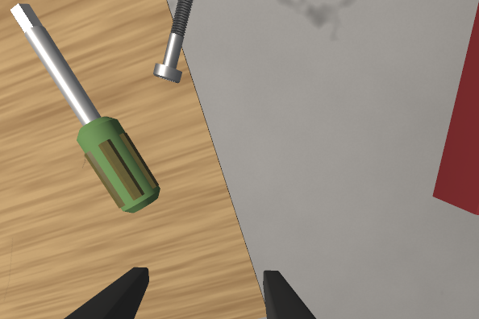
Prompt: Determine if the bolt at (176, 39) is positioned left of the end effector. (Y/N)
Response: Y

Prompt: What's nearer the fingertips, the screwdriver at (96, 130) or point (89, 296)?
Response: screwdriver at (96, 130)

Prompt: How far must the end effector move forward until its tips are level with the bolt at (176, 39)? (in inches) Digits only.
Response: 1.7

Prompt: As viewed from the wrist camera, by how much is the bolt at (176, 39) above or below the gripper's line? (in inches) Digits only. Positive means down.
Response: -3.1

